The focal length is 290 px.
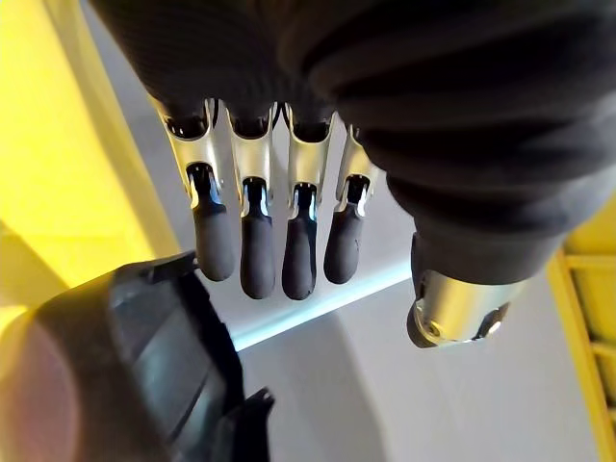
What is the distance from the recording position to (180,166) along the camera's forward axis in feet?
0.399

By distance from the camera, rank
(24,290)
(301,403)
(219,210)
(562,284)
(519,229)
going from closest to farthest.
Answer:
(519,229), (219,210), (24,290), (301,403), (562,284)

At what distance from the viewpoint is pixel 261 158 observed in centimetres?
14.1

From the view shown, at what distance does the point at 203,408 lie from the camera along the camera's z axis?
13.0 centimetres

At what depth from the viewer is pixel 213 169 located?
4.89 inches

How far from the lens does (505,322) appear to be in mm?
953

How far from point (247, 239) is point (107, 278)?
2.39 inches

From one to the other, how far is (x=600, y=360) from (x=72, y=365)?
136.8cm

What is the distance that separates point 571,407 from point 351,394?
81.6 centimetres

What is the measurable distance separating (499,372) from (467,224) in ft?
3.687

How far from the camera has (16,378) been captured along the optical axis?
0.244ft

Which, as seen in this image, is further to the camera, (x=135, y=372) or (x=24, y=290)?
(x=24, y=290)

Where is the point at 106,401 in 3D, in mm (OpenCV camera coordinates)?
(-54, 42, 75)

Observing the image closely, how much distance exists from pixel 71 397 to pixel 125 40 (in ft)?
0.280

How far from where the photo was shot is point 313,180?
0.142 m

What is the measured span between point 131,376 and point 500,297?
111mm

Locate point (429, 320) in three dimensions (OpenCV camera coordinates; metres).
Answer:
(0.048, 0.034, 0.122)

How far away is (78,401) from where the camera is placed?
0.240ft

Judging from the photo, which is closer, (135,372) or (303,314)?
(135,372)

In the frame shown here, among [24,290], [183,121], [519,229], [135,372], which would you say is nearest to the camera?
[519,229]

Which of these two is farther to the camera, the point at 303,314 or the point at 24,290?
the point at 303,314

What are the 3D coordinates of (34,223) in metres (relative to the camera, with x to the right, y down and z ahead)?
(-0.177, -0.010, 0.183)

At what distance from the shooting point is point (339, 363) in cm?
82.5
